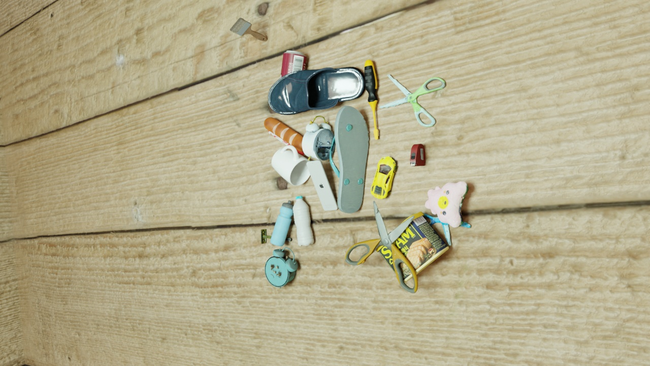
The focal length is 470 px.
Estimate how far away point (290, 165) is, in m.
1.220
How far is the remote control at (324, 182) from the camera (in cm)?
122.1
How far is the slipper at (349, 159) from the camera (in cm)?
117.2
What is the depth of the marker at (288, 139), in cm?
132.1
